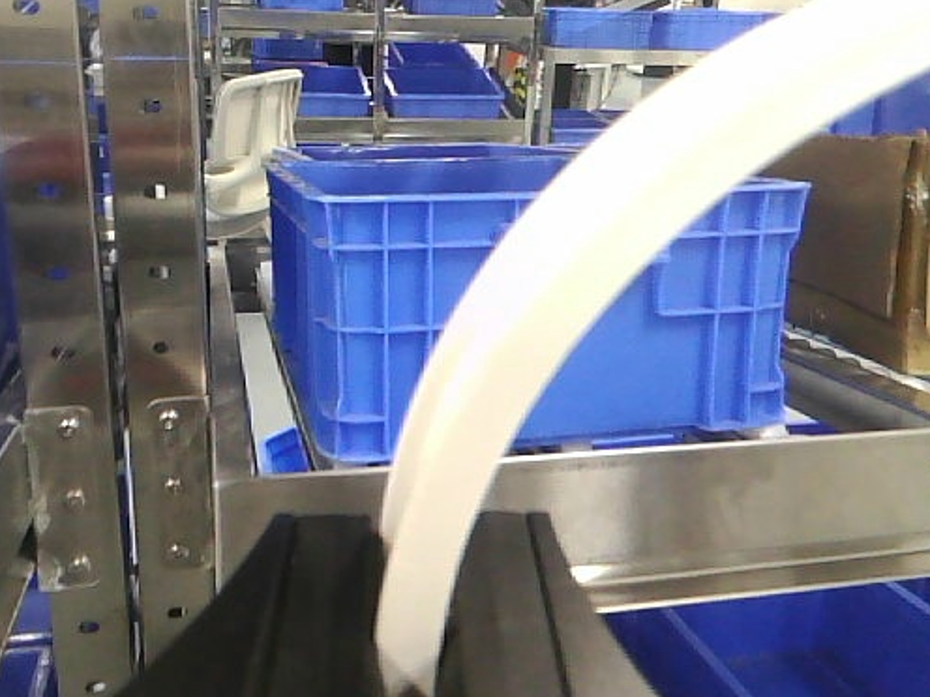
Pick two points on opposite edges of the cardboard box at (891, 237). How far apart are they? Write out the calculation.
True size ≈ 21.5 cm
Endpoints: (891, 137), (891, 366)
Size in the image = 366 - 137 = 229 px
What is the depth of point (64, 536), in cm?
57.6
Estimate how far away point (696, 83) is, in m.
0.082
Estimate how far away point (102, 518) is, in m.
0.582
